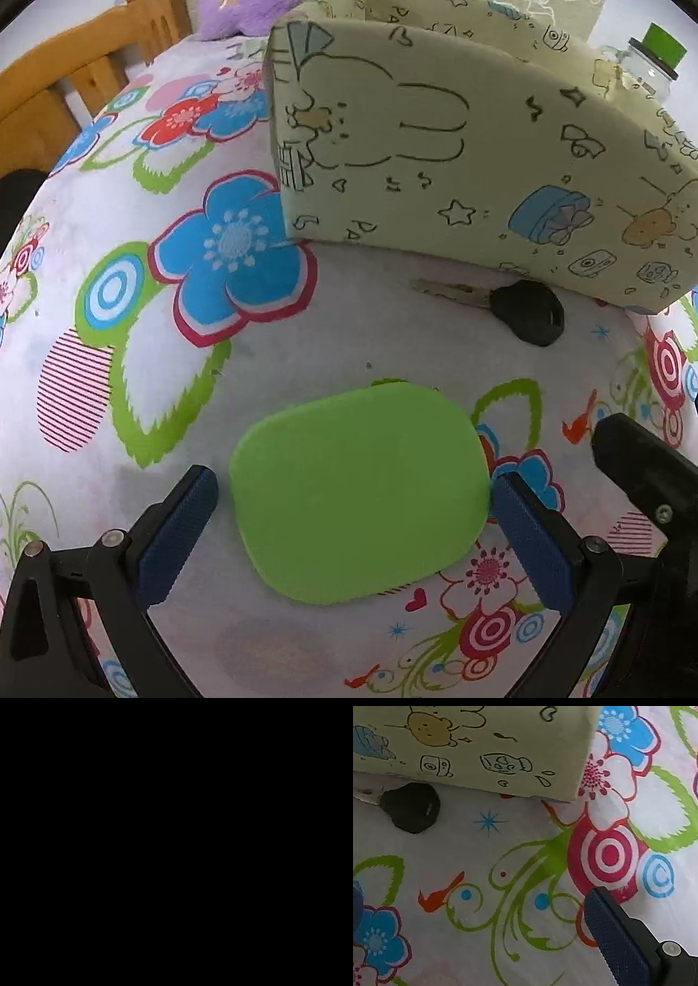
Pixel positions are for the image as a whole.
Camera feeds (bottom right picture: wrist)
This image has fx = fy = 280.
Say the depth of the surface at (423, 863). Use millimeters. 151 mm.
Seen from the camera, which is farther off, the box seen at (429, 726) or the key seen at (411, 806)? The key.
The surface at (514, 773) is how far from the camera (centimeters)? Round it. 13 cm.
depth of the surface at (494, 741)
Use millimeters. 103 mm.
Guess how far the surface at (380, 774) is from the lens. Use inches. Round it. 6 in.
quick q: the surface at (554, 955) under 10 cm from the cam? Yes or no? No.
